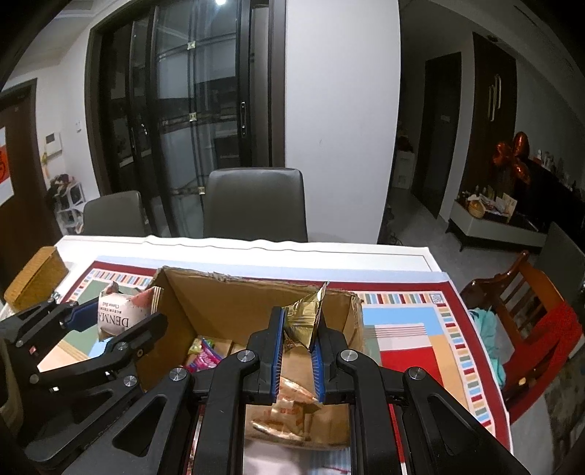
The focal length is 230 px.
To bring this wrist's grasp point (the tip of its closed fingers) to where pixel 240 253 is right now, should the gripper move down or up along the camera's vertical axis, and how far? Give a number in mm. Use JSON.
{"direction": "up", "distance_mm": 34}

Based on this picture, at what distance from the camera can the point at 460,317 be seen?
355mm

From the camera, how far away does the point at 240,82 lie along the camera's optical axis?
971 mm

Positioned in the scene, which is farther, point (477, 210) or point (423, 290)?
point (477, 210)

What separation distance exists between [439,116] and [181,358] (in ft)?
10.670

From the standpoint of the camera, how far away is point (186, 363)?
0.918ft

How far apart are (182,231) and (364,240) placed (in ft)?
4.496

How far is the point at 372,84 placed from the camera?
2.834 ft

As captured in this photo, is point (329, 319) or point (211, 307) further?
point (211, 307)

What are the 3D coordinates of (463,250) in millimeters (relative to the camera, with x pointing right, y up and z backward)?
(1669, 13, -1809)

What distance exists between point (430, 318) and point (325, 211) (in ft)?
3.352

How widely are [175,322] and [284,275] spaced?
9.87 inches

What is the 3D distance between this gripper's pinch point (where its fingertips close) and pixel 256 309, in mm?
137

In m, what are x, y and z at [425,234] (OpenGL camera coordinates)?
(1.327, 0.179, -2.045)

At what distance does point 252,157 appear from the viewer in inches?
49.00

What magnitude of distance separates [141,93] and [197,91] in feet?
1.632

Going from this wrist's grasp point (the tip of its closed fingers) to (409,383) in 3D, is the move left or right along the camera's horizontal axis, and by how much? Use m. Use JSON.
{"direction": "right", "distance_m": 0.036}

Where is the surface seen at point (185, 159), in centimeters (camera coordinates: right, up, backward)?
(-73.7, 61.9, -128.8)

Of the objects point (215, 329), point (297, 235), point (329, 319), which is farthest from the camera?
point (297, 235)

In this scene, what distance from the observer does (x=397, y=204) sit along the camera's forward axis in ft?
8.709

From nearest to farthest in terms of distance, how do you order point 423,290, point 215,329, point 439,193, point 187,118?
point 215,329, point 423,290, point 187,118, point 439,193

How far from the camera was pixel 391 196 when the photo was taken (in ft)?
9.350

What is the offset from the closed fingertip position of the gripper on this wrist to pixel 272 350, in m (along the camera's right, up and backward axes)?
(-0.010, -0.002, 0.048)

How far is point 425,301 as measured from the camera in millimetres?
399

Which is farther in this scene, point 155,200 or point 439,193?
point 439,193

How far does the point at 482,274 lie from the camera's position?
1502mm

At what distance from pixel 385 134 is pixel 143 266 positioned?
121.7 cm
